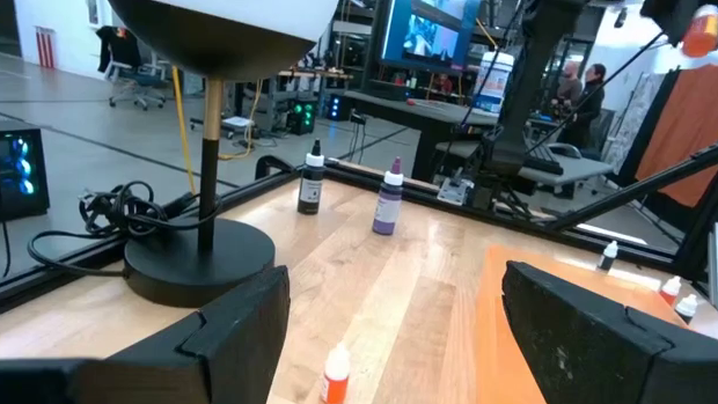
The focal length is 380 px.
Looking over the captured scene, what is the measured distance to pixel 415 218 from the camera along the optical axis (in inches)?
26.62

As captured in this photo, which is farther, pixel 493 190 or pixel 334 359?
pixel 493 190

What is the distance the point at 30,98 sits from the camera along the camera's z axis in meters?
3.880

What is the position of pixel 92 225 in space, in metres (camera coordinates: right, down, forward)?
(-0.297, 0.026, 0.412)

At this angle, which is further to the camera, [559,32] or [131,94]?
[131,94]

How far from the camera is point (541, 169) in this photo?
944 mm

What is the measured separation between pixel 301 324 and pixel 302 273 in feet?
0.299

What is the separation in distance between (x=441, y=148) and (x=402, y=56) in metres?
0.385

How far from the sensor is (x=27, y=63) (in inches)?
226.61

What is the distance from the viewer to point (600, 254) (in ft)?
2.195

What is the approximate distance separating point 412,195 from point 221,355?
2.344 feet

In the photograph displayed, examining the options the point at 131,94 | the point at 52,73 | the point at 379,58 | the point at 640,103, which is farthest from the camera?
the point at 52,73

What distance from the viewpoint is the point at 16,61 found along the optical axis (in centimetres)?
575.5

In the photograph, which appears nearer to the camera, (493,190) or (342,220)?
(342,220)

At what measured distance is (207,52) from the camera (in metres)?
0.290

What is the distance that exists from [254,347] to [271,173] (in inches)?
27.53

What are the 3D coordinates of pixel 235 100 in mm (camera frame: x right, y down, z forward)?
(-1350, -1113, 4103)

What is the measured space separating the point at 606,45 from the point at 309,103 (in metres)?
3.051

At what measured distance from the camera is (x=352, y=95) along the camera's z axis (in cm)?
132.0

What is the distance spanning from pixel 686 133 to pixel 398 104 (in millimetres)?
2687

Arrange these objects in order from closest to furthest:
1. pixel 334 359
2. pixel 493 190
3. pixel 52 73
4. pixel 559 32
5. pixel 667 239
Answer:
pixel 334 359, pixel 559 32, pixel 493 190, pixel 667 239, pixel 52 73

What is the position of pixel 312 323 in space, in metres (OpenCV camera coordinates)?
(-0.046, 0.118, 0.361)

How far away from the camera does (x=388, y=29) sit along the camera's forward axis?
1.169 metres
